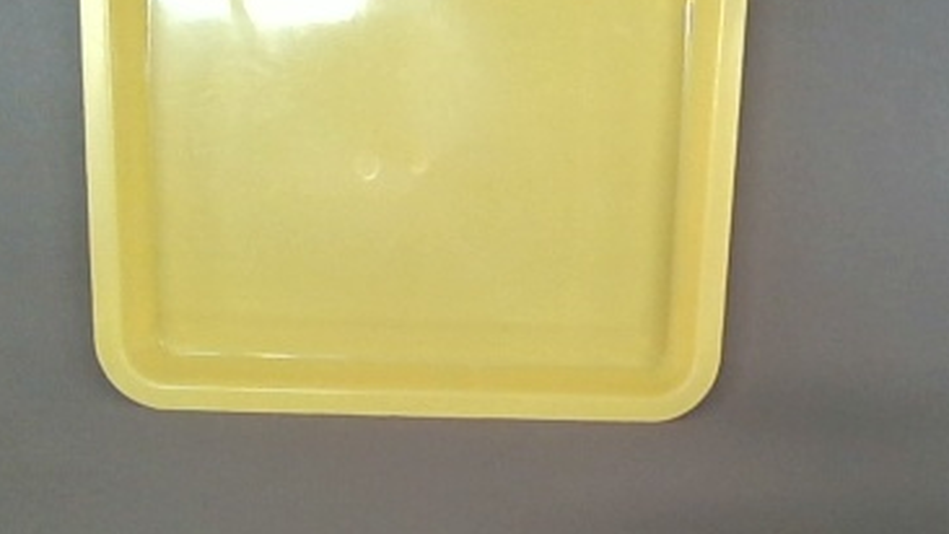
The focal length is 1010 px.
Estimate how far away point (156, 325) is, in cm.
55.2
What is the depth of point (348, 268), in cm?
55.2
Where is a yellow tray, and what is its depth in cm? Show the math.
Location: (410, 143)
Edge pixels: (89, 141), (731, 174)
Size in the image = sqrt((731 - 89)^2 + (174 - 141)^2) = 643 px
Real size: about 33.1 cm
Depth = focal length * real size / size in the image = 1010 * 33.1 / 643 = 52.0 cm
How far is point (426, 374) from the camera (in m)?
0.56
